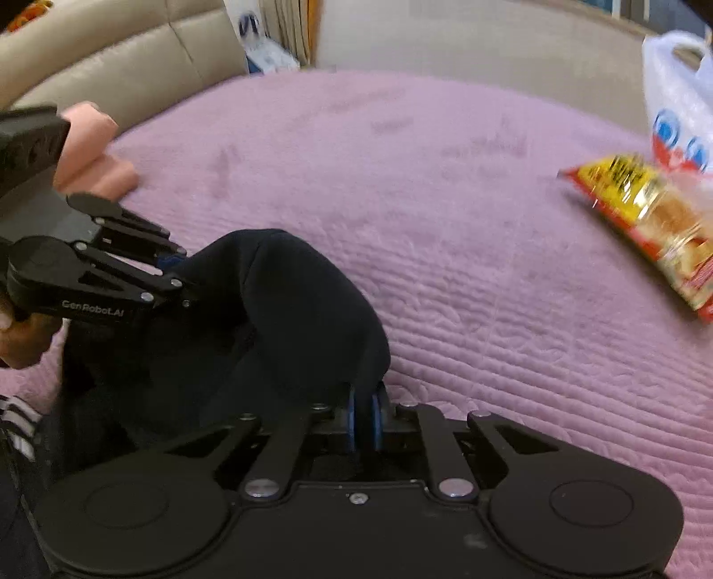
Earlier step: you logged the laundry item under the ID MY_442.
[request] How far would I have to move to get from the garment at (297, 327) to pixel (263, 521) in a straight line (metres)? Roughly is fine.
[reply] Approx. 0.12 meters
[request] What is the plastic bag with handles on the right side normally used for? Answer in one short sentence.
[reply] It is used for carrying shopping or other items.
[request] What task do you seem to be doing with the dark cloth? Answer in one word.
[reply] Folding
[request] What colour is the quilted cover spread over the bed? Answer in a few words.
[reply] Pinkish purple
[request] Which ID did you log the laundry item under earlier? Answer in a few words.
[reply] ID MY_442
